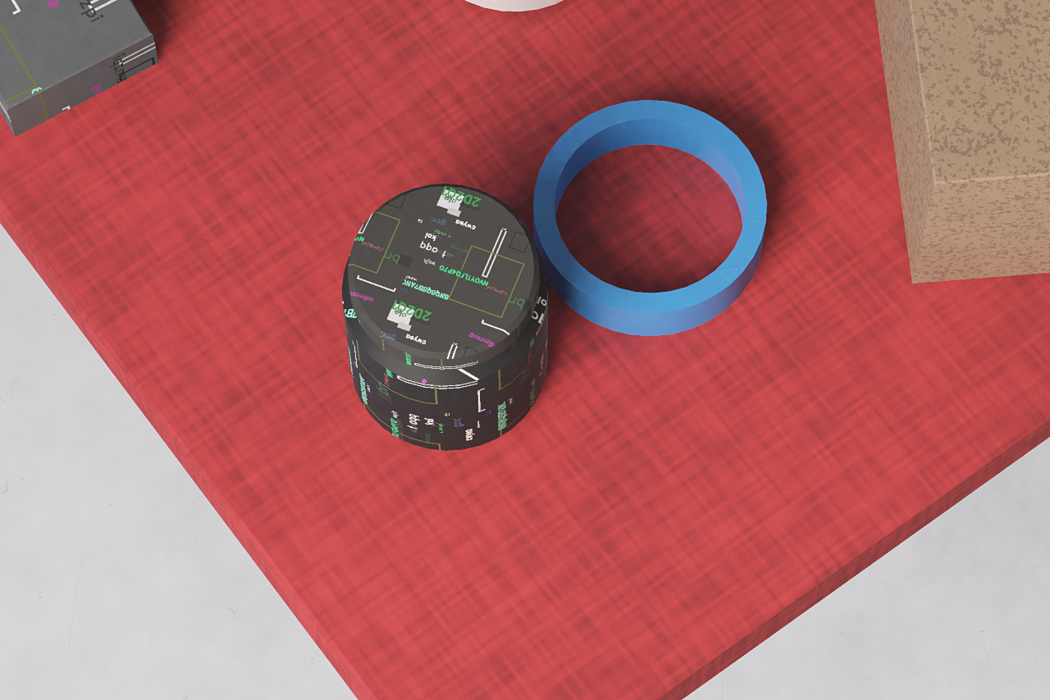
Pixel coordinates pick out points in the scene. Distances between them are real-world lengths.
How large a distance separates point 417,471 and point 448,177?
128 millimetres

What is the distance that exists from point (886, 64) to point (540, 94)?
0.141 metres

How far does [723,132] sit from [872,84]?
0.075 m

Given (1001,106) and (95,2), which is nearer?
(1001,106)

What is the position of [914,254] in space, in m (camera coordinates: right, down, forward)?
(0.154, -0.038, 1.543)

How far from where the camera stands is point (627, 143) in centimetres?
157.8

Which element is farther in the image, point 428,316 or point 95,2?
point 95,2

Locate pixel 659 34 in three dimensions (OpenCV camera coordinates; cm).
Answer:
(5.5, -13.0, 160.0)

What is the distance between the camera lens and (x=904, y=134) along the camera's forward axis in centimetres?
154.4

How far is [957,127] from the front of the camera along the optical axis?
1477mm

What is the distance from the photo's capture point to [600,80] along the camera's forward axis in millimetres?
1592

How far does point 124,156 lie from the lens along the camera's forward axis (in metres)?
1.580

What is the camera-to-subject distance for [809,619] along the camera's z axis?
2409mm

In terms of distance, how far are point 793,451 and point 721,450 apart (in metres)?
0.028

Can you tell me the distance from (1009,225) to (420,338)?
0.787ft

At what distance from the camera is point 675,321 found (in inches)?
60.55

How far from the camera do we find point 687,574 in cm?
151.1

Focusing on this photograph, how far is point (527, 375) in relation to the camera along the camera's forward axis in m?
1.494

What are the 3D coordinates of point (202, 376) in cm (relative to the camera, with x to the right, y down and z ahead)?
(-12.8, 1.1, 154.3)

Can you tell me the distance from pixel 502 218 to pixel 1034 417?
234 millimetres
